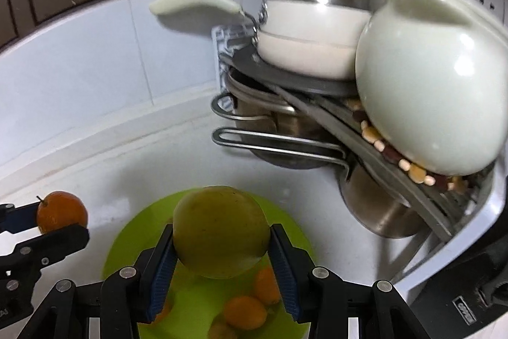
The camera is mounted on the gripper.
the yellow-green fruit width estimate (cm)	5
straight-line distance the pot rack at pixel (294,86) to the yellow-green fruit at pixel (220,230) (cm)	18
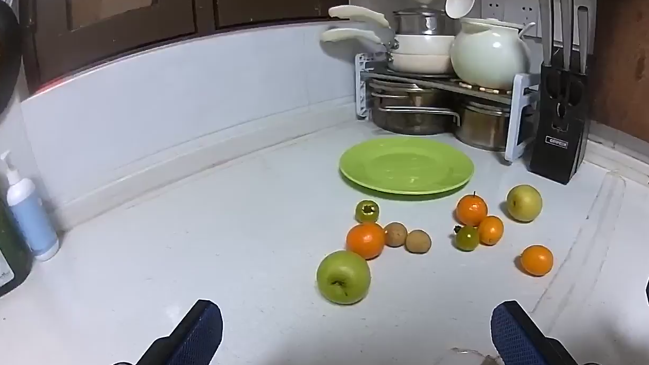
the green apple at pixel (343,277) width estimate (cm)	5
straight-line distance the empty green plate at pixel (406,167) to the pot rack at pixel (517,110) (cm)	22
